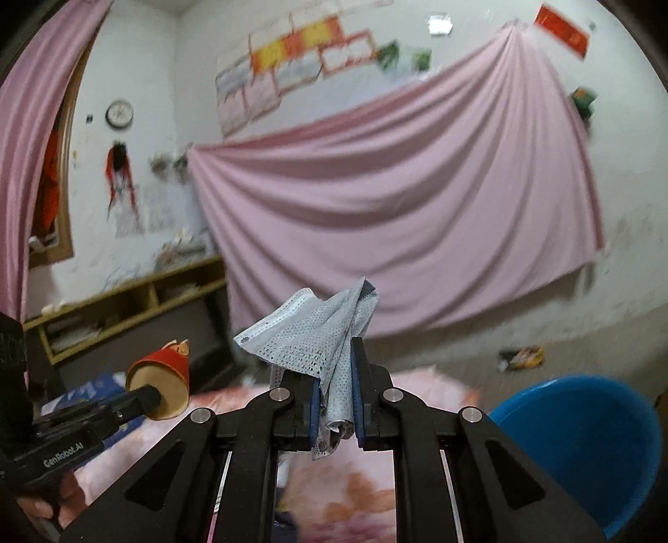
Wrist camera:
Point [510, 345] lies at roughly 36.5 inches from the camera.
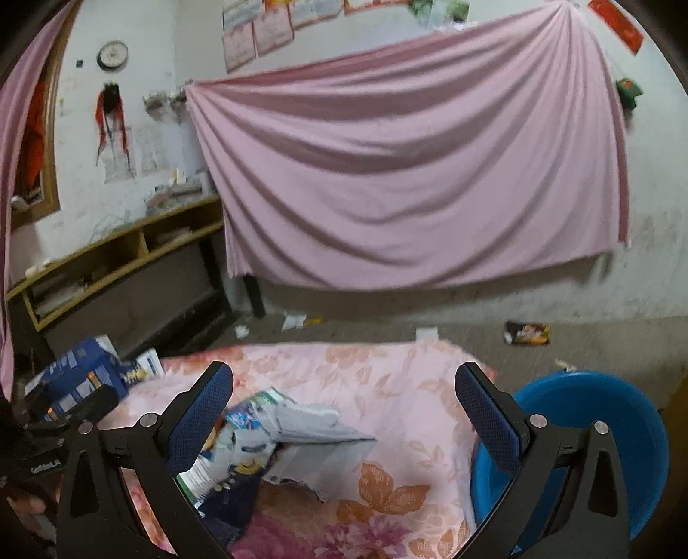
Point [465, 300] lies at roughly 40.7 inches from the camera.
